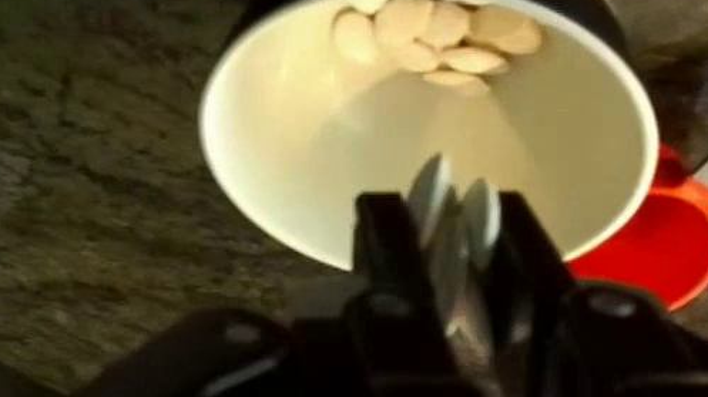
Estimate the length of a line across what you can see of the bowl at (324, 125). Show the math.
True span ≈ 10.3 cm
Edge pixels: (203, 101), (640, 82)
Apparent span = √((640 - 203)² + (101 - 82)²) = 437 px
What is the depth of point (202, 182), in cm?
40.0
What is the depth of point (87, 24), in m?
0.347
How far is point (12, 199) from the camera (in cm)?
43.4
